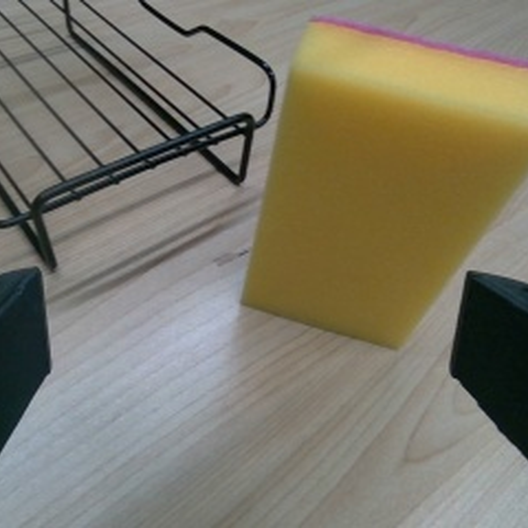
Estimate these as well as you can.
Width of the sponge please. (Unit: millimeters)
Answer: Somewhere near 67 millimetres.
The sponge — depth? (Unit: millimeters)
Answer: Depth: 139 millimetres.
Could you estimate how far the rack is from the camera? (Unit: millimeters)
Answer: Roughly 279 millimetres.
